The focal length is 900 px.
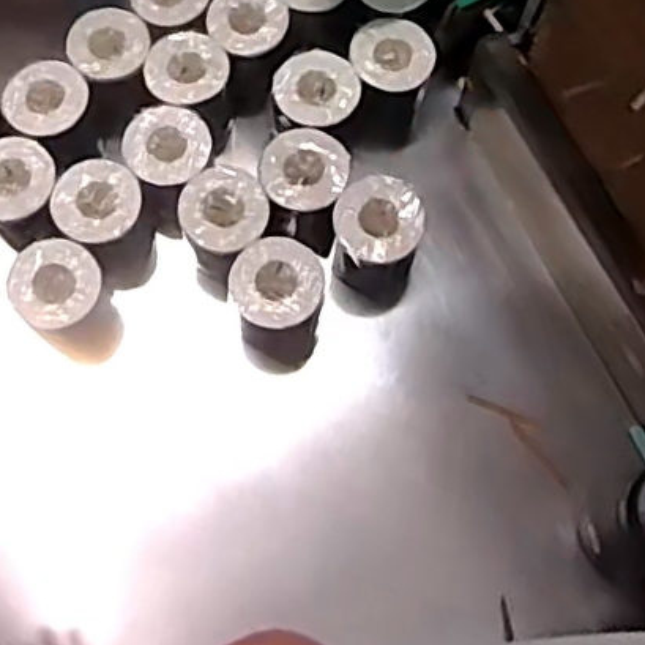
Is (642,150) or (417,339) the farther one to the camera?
(417,339)

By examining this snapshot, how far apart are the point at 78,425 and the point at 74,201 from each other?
259mm

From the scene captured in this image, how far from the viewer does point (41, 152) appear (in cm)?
92.0

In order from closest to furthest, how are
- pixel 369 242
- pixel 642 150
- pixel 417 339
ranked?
pixel 642 150 < pixel 369 242 < pixel 417 339

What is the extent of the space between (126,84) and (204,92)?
0.088 meters

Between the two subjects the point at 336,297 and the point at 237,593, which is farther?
the point at 336,297

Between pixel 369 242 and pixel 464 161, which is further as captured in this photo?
pixel 464 161

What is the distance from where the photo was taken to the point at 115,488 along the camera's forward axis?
0.985m

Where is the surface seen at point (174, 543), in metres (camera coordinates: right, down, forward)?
(-0.157, 0.227, 0.965)

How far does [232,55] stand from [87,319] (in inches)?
12.89

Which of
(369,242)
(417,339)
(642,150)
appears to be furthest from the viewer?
(417,339)

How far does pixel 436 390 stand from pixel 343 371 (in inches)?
4.09

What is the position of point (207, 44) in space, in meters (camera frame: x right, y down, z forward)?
(-0.127, -0.306, 0.952)

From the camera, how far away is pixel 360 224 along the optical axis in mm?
923

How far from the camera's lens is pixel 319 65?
3.127ft

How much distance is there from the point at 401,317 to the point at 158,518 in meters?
0.341

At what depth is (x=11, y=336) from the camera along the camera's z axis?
1012mm

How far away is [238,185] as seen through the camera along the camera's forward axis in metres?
0.917

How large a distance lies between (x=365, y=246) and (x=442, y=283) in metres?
0.145

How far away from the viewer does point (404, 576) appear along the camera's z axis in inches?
35.77

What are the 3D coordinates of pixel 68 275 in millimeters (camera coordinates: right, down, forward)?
(-256, -48, 885)

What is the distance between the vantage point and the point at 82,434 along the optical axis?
3.282 feet

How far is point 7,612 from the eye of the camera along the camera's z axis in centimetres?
93.3
